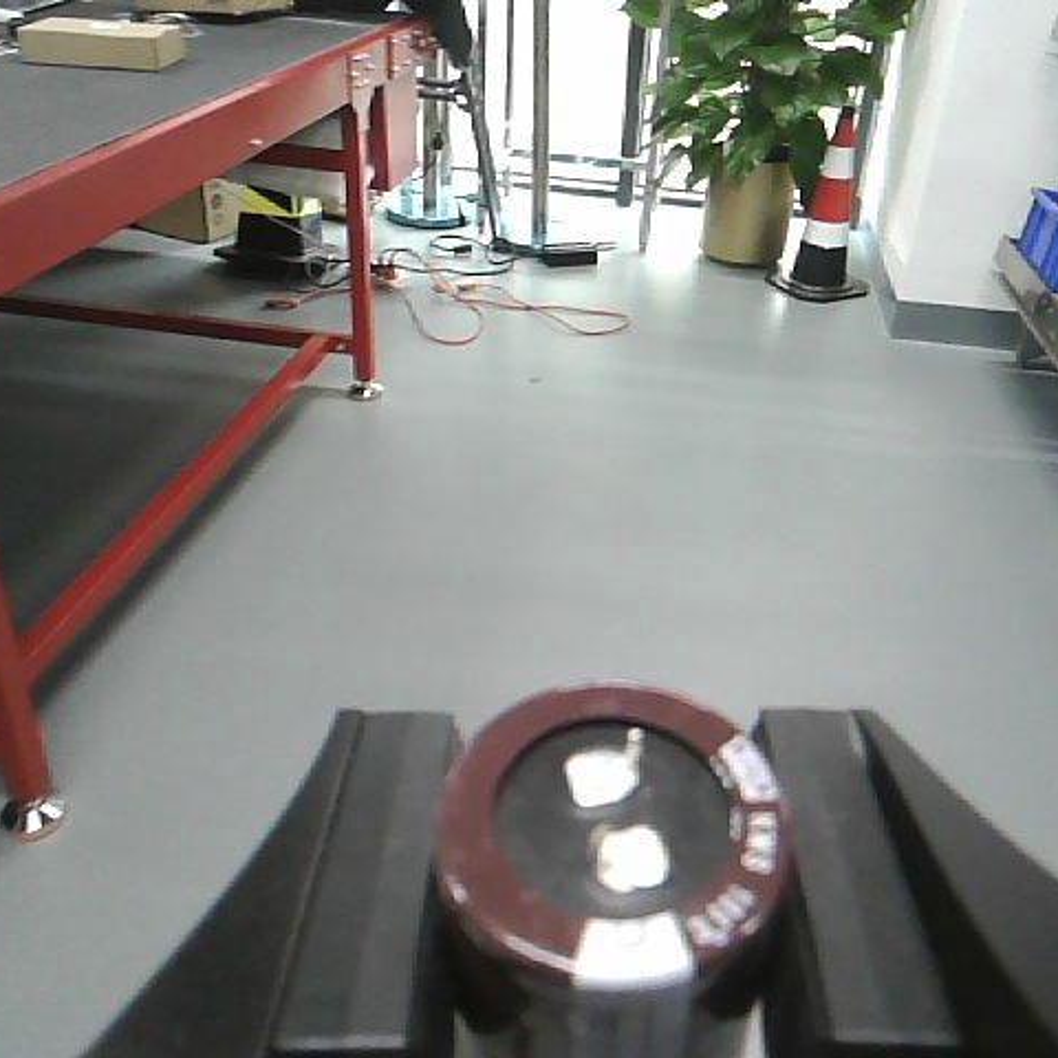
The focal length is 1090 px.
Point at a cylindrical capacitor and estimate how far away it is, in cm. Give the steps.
Pixel: (616, 827)
Endpoints: (439, 870), (787, 870)
Apparent size = 787 − 439 = 348 px
True size ≈ 2.9 cm
Depth = focal length × true size / apparent size = 1090 × 2.9 / 348 = 9.1 cm
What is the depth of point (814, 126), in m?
3.157
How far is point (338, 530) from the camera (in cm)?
207.8
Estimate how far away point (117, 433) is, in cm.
232.5
